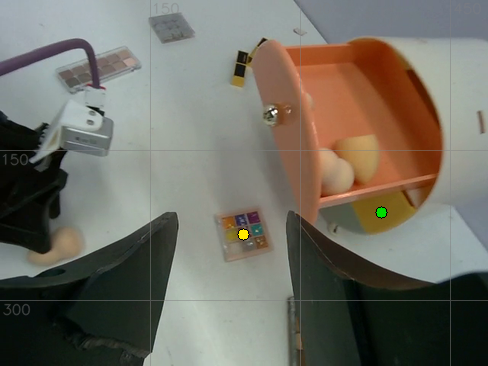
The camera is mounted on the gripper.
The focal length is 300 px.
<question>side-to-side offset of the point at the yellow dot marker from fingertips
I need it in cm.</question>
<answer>Maybe 0.4 cm to the right.</answer>
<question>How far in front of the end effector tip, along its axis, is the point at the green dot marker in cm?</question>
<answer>That'd be 11.4 cm.</answer>
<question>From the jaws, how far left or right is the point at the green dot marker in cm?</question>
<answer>I'd say 16.4 cm to the right.</answer>
